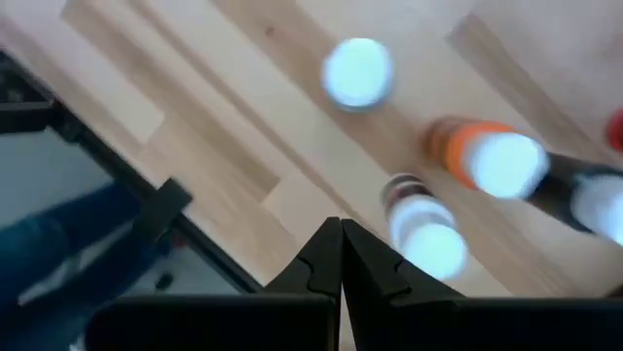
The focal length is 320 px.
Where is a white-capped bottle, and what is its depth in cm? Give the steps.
Pixel: (357, 72)
Endpoints: (357, 38), (357, 111)
Apparent size = 111 - 38 = 73 px
Actual size ≈ 2.8 cm
Distance from the camera = focal length * actual size / apparent size = 320 * 2.8 / 73 = 12.3 cm
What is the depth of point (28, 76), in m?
0.25
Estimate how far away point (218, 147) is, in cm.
24.7
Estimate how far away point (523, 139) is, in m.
0.12
